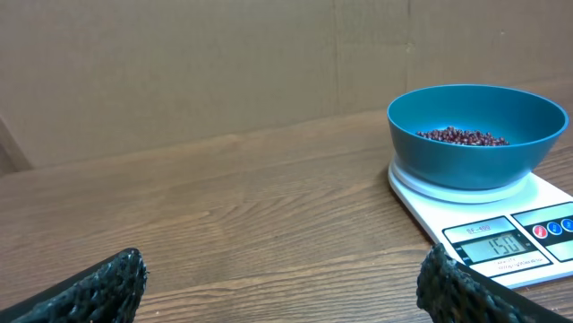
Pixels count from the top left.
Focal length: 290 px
remaining stroke from the gripper tips to the scale near [501, 232] (cm): 14.3
end effector tip to the bowl near [476, 135] distance (cm): 36.2
the scale near [501, 232] left or right of hand: right
